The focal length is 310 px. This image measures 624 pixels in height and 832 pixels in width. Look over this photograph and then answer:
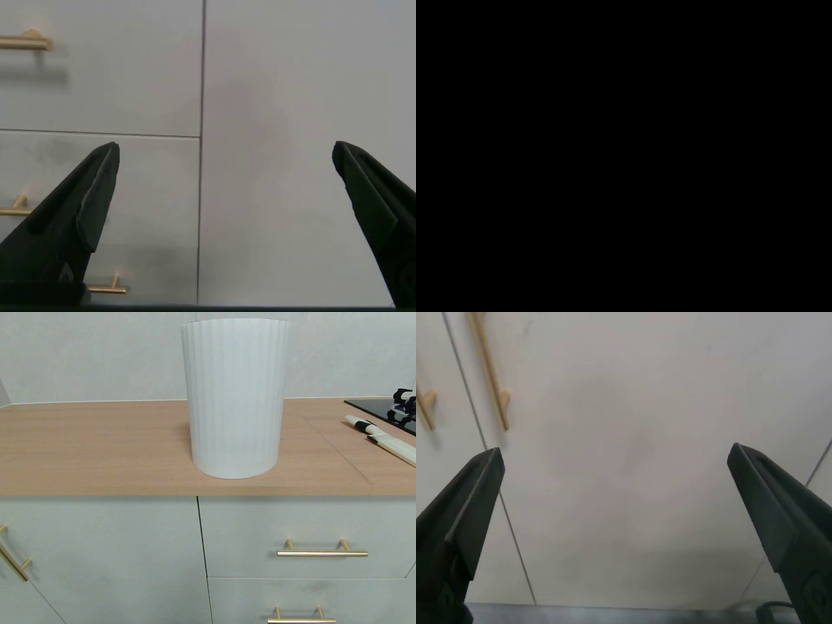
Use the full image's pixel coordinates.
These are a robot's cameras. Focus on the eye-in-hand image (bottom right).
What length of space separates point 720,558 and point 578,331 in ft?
1.363

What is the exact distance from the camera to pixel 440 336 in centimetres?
25.0

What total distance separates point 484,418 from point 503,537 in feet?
0.724

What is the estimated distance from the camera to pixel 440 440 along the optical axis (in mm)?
326

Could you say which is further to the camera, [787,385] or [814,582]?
[787,385]

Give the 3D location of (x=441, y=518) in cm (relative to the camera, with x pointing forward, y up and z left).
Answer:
(8.3, -1.5, 5.3)

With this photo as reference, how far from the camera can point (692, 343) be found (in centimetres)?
27.1

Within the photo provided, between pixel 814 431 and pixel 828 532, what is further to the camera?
pixel 814 431

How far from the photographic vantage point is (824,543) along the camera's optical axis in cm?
8.0

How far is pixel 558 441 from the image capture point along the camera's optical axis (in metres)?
0.336

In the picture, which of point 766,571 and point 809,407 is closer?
point 809,407

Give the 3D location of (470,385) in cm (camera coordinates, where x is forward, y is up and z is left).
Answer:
(28.3, 8.0, 15.0)

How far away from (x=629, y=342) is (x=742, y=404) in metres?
0.131

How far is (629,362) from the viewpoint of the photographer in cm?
27.9

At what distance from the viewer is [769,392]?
309 millimetres

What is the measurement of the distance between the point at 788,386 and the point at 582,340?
7.81 inches

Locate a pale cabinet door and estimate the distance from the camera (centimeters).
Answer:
[652, 439], 34.0 centimeters

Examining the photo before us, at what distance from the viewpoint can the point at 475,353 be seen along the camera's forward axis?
0.262 m
